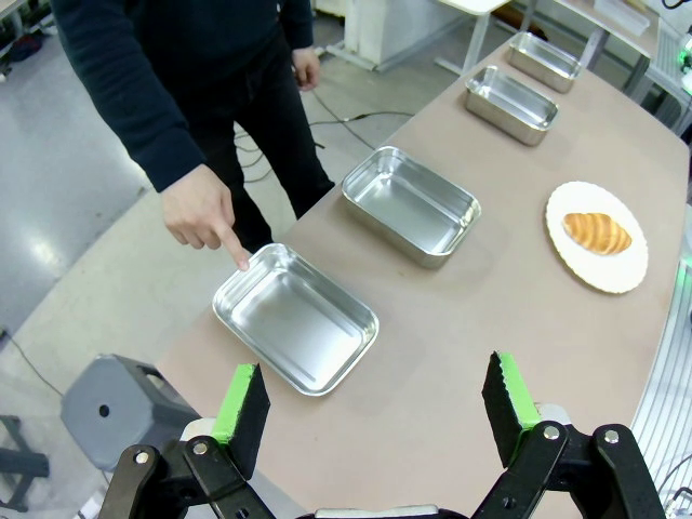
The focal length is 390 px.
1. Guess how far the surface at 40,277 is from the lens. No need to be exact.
1.48 metres from the camera.
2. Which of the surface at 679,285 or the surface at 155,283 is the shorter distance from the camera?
The surface at 679,285 is closer.
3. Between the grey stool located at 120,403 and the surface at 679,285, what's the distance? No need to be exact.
About 1.45 metres apart.
